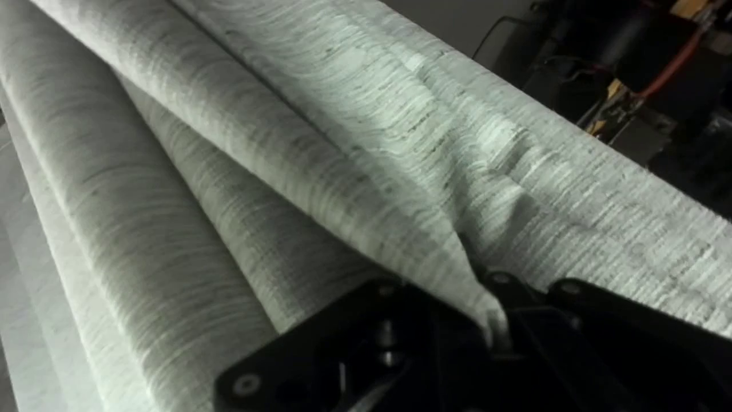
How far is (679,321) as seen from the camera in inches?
4.14

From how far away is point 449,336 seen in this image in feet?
0.307

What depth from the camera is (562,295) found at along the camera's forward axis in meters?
0.118

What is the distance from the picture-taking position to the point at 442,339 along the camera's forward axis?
9.3 cm

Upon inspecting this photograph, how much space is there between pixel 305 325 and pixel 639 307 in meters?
0.088

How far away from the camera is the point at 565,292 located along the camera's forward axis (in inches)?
4.66

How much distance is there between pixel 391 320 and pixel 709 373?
73 millimetres

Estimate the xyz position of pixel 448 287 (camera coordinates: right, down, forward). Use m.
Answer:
(0.021, 0.021, 0.108)

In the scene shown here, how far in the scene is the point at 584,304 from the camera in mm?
113

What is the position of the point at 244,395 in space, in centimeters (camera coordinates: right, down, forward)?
(-2.4, 3.7, 8.3)

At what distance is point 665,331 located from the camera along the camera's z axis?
0.333 ft

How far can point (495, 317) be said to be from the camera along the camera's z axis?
0.104 meters

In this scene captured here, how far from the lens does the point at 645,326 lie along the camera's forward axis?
103 millimetres

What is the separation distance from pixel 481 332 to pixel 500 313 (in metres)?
0.013

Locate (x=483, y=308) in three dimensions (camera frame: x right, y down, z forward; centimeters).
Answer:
(2.9, 2.5, 10.4)
